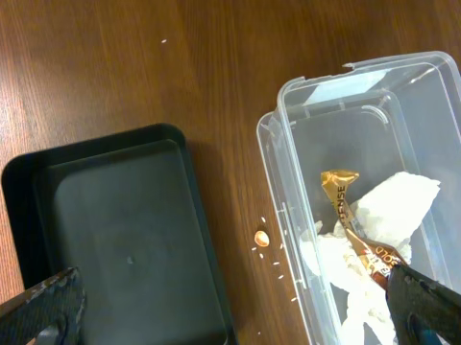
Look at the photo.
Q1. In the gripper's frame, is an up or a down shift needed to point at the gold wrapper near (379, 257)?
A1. Down.

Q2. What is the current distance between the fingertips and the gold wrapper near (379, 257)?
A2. 29.0 cm.

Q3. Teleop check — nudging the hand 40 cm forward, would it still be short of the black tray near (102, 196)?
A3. No.

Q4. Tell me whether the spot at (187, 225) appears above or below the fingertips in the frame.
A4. Above.

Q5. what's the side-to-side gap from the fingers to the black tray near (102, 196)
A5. 15.5 cm to the left.

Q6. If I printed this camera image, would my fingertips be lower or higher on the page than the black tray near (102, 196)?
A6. Lower.

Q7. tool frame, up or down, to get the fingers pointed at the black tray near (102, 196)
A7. Down.

